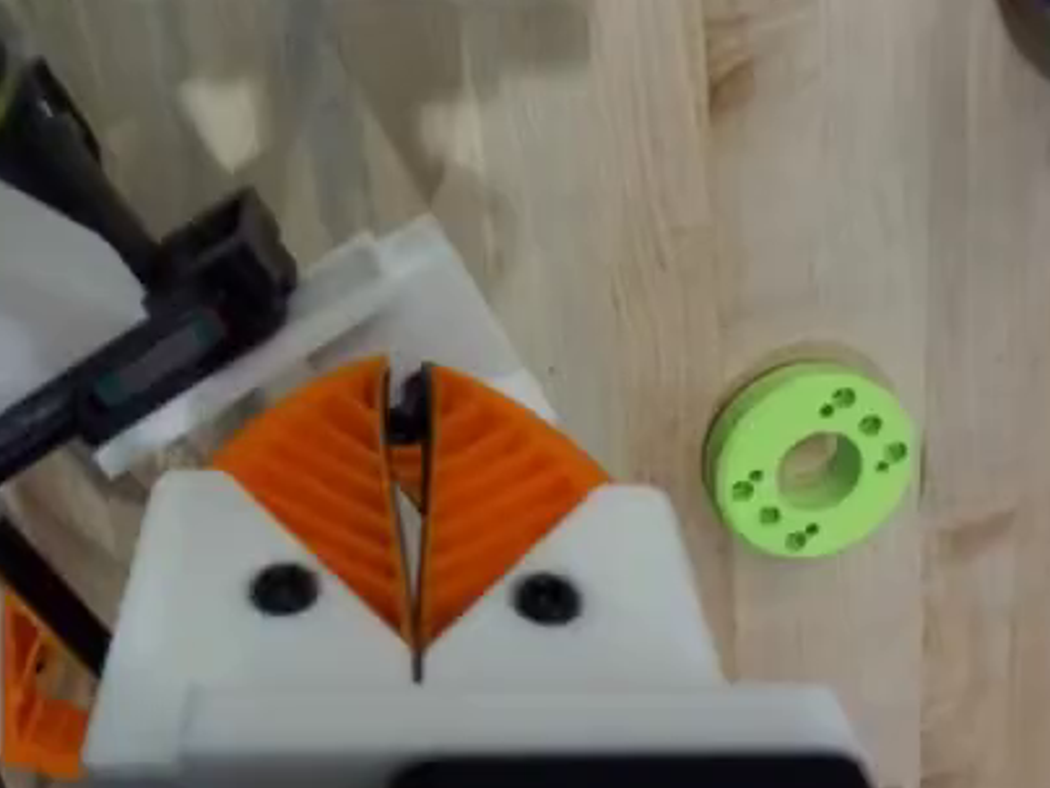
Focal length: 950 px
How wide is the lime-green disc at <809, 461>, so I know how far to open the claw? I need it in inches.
~3.3 in
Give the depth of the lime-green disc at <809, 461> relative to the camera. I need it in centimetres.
~42.9 cm
